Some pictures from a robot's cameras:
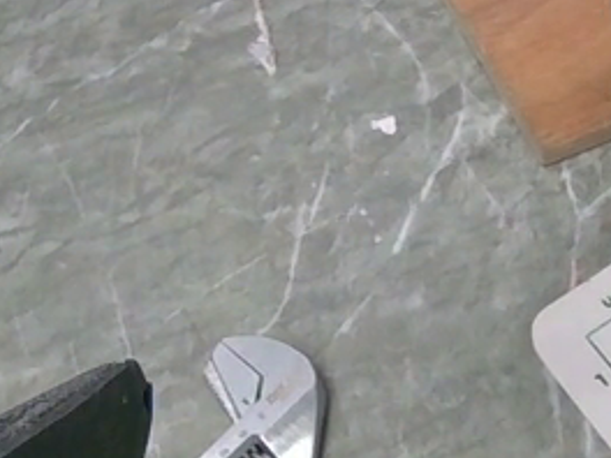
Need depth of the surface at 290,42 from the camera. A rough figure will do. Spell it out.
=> fifty-one centimetres
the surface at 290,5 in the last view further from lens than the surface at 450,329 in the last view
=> yes
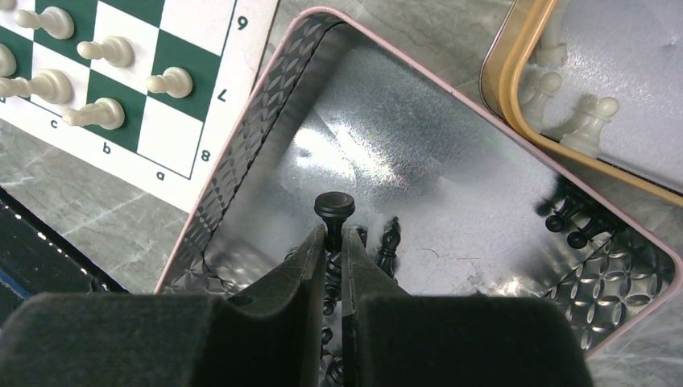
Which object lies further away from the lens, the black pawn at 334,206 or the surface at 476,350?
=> the black pawn at 334,206
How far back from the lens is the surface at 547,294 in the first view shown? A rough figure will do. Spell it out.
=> forty-two centimetres
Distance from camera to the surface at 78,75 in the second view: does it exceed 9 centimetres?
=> yes
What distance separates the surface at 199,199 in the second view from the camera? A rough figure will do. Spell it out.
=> fifteen centimetres
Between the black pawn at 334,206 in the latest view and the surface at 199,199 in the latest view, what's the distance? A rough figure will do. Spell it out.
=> six centimetres
